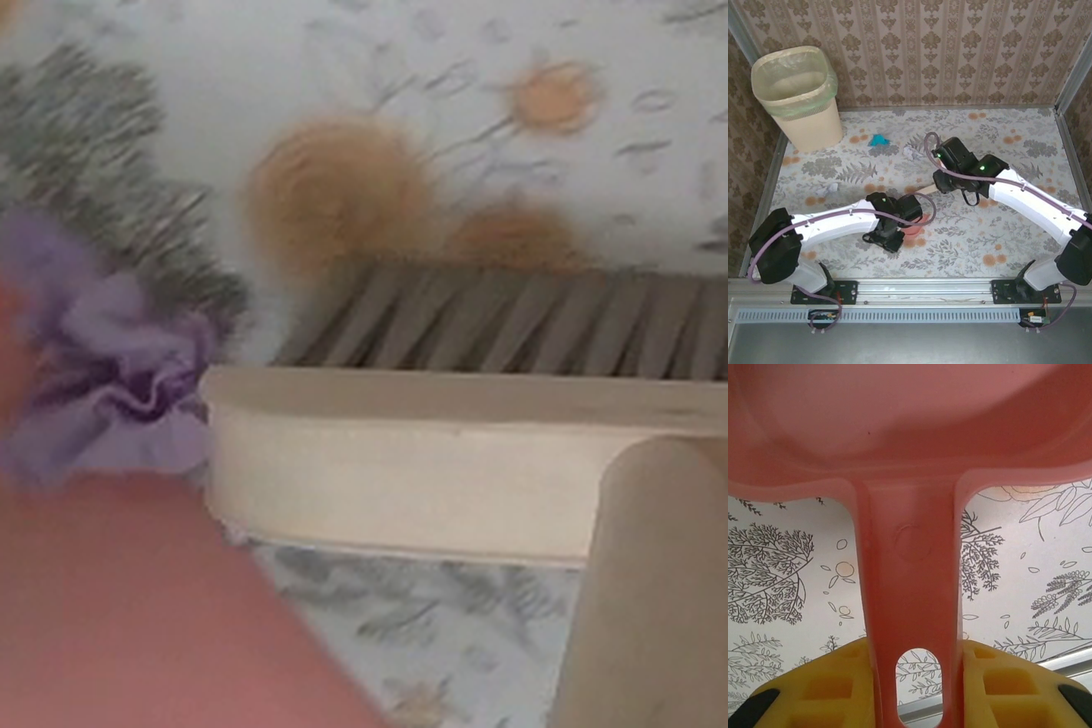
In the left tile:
- Depth to the lilac paper scrap at (104, 382), please. Measure in inches. Leave out the unit.
= 11.8
- Tell me which of point (259, 318) and the brush at (676, 454) sits nearer to the lens.
= brush at (676, 454)
- distance from camera to point (563, 117)? Measure in inches. Leave out the unit.
= 11.3
- the depth at point (328, 196)? Measure in inches. Leave out the unit.
= 11.7
